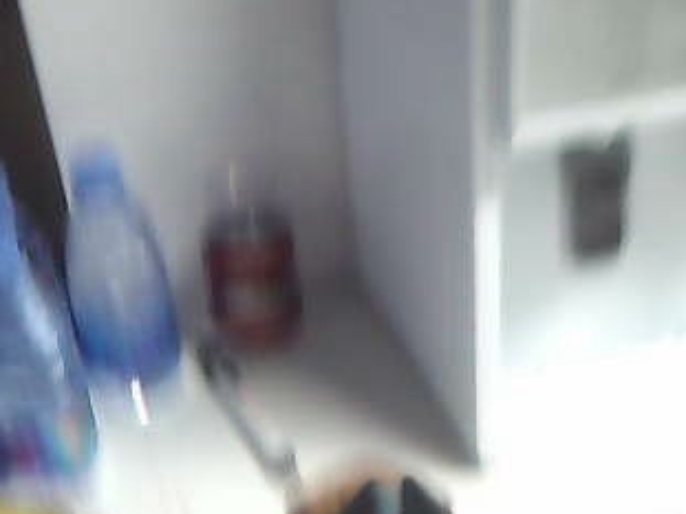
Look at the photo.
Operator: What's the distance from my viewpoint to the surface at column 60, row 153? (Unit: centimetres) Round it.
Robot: roughly 68 centimeters
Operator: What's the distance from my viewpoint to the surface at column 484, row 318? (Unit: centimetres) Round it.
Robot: roughly 56 centimeters
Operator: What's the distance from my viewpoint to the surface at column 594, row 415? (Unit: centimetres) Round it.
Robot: roughly 60 centimeters
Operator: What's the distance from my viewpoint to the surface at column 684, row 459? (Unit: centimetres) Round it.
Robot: roughly 58 centimeters
